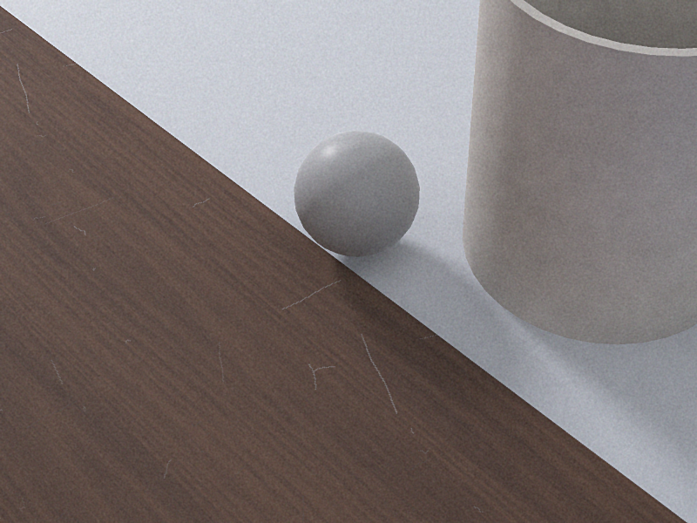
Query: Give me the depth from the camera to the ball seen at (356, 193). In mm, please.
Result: Roughly 359 millimetres from the viewpoint.
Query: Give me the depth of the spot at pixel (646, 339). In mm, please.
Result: Roughly 362 millimetres from the viewpoint.
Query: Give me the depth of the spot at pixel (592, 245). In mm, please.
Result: Roughly 335 millimetres from the viewpoint.
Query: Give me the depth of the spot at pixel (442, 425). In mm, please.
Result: Roughly 341 millimetres from the viewpoint.
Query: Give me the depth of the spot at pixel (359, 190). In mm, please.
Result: Roughly 359 millimetres from the viewpoint.
